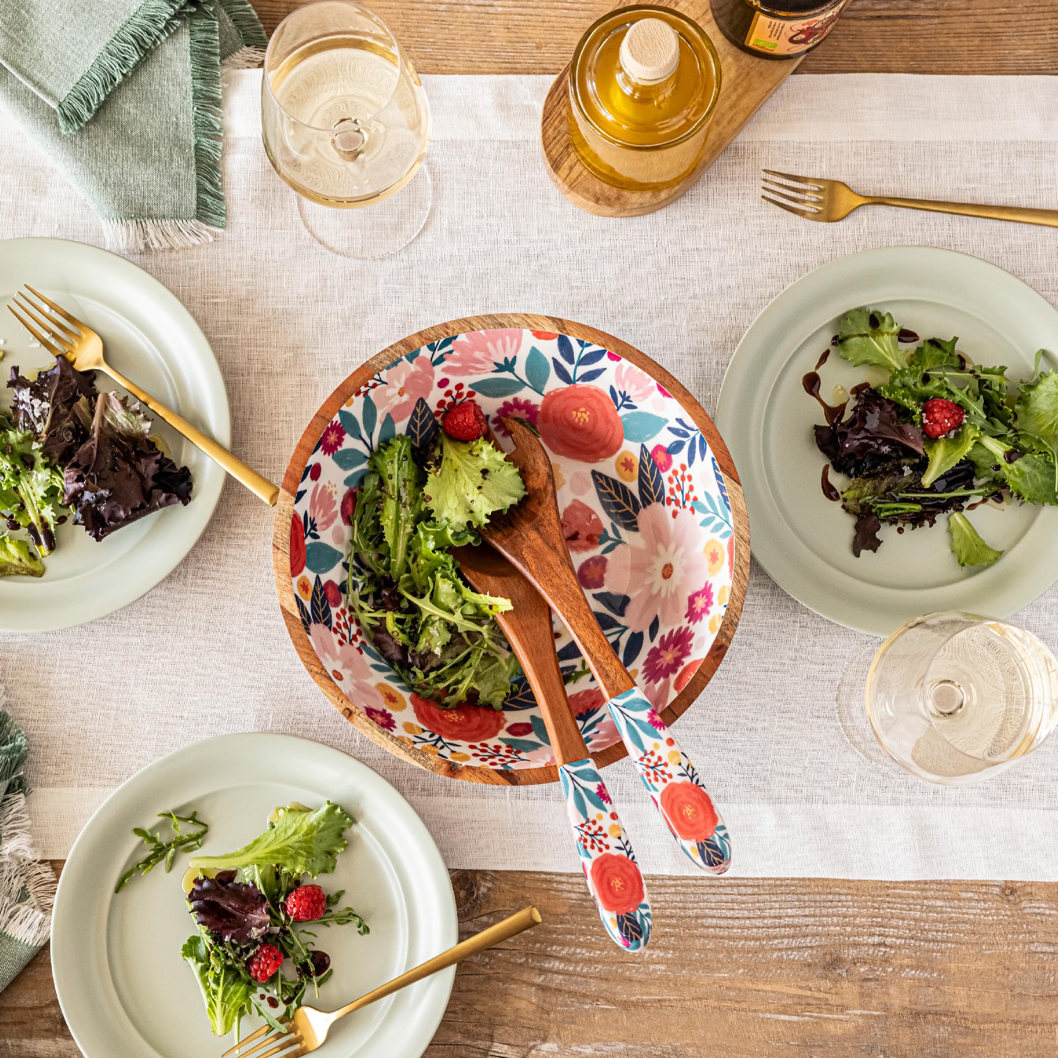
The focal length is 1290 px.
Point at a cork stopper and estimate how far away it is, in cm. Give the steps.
Position in the image: (649, 51)
Opposite edges: (642, 83), (657, 18)
Span in pixels = √((657 - 642)² + (83 - 18)²) = 67 px
Real span ≈ 4.0 cm
Depth = focal length · real span / span in pixels = 1290 · 4.0 / 67 = 77.0 cm
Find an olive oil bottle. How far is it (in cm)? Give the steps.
Position in the image: (643, 96)
Opposite edges: (630, 189), (654, 7)
Span in pixels = √((654 - 630)² + (189 - 7)²) = 184 px
Real span ≈ 11.6 cm
Depth = focal length · real span / span in pixels = 1290 · 11.6 / 184 = 81.3 cm
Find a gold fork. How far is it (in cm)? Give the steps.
Position in the image: (92, 359)
Opposite edges: (16, 296), (276, 497)
Span in pixels = √((276 - 16)² + (497 - 296)²) = 329 px
Real span ≈ 21.4 cm
Depth = focal length · real span / span in pixels = 1290 · 21.4 / 329 = 83.9 cm
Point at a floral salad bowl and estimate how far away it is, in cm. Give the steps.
Position in the image: (607, 518)
Opposite edges: (277, 590), (738, 484)
Span in pixels = √((738 - 277)² + (590 - 484)²) = 473 px
Real span ≈ 28.4 cm
Depth = focal length · real span / span in pixels = 1290 · 28.4 / 473 = 77.5 cm
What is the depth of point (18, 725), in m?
0.864
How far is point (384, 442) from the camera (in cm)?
78.6
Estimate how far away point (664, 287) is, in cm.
87.0
